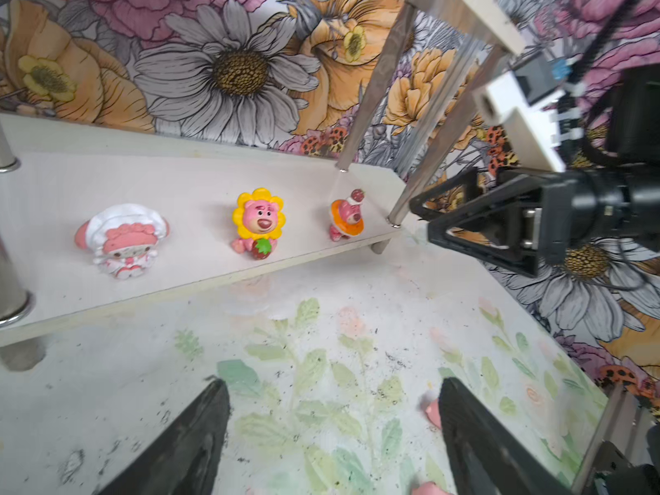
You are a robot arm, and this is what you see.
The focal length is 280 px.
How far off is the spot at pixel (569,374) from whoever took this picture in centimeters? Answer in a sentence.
It's about 51.4 centimeters away.

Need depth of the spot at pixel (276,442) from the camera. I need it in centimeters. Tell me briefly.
Approximately 26.2 centimeters.

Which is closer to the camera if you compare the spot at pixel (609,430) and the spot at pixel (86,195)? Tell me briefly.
Looks like the spot at pixel (86,195).

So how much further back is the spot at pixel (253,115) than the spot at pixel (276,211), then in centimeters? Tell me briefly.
Roughly 30.1 centimeters farther from the camera.

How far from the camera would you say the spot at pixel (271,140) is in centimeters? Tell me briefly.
Approximately 66.8 centimeters.

